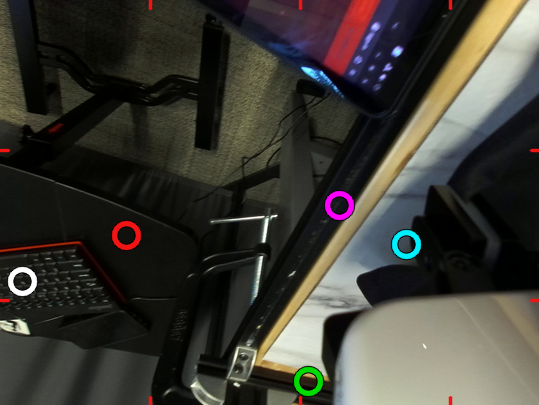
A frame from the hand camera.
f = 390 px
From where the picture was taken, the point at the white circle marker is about 59.9 cm away.
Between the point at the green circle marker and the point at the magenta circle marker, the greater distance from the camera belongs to the point at the green circle marker.
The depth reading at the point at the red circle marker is 54.2 cm.
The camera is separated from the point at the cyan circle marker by 25.8 cm.
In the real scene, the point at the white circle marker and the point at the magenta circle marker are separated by 54.9 cm, point to point.
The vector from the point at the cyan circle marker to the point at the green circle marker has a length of 21.1 cm.
